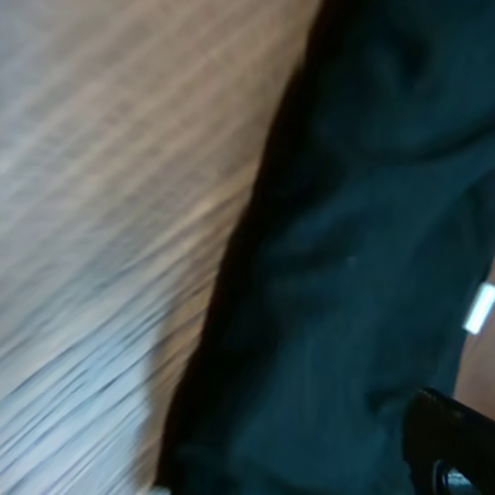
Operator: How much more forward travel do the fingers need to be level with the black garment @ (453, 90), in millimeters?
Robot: 118 millimeters.
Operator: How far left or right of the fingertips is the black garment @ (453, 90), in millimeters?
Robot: 105 millimeters right.
